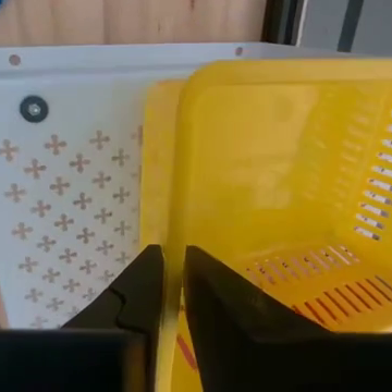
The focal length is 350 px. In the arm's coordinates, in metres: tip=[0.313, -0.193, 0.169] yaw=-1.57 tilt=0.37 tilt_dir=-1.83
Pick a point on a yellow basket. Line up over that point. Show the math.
Yellow basket: pixel (321, 185)
Where the gripper would land: (137, 205)
Gap right in the picture ≈ 0.109 m
Gap up in the picture ≈ -0.013 m (measured parallel to the ground, though from here the point appears above the landing spot)
Picture right, in the arm's axes = (cos(yaw), sin(yaw)) = (cos(-1.57), sin(-1.57)) = (0.001, -1.000)
Picture up, in the arm's axes = (-sin(yaw), cos(yaw)) = (1.000, 0.001)
Move = gap right × picture right + gap up × picture up = 0.109 × (0.001, -1.000) + (-0.013) × (1.000, 0.001) = (-0.013, -0.109) m
New position = tip + move = (0.313, -0.193) + (-0.013, -0.109) = (0.300, -0.302) m
Distance to move = √((-0.013)² + (-0.109)²) = 0.110 m
Lined up already (within 0.02 m)? 0.110 ≥ 0.02, so no
